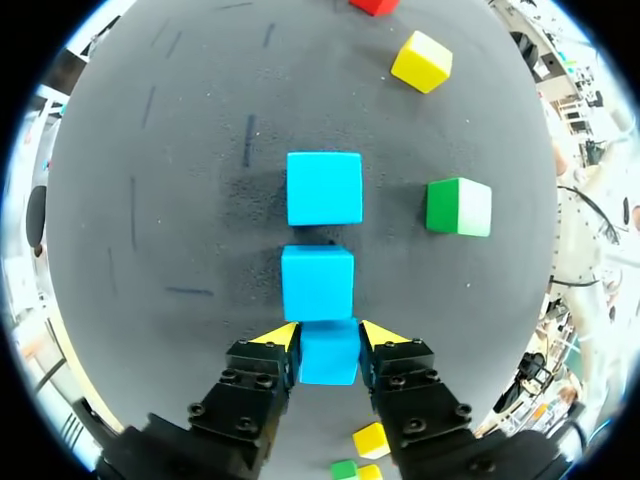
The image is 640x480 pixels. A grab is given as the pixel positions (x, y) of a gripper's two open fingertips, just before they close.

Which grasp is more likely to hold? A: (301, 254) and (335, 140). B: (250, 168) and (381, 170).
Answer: B

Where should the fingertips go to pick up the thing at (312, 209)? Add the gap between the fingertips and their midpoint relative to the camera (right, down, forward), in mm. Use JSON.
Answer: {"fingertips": [[265, 194], [367, 193]], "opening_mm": 52, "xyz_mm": [-6, -26, 102]}

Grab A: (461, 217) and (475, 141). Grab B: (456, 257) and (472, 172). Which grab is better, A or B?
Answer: B

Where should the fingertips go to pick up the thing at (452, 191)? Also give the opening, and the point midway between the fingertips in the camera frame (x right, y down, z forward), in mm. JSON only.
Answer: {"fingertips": [[453, 267], [456, 153]], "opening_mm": 76, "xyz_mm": [83, -22, 117]}

